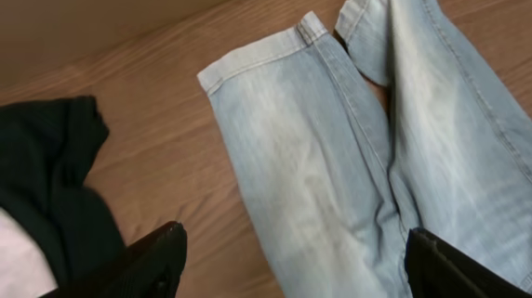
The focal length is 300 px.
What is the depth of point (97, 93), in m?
0.424
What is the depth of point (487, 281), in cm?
6.1
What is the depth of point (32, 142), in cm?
37.3
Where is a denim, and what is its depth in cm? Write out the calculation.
Pixel: (354, 174)
Opposite edges: (268, 259), (521, 108)
Apparent size = √((521 - 268)² + (259 - 108)²) = 295 px
Real size ≈ 40.0 cm
Distance from the camera = focal length × real size / apparent size = 300 × 40.0 / 295 = 40.7 cm
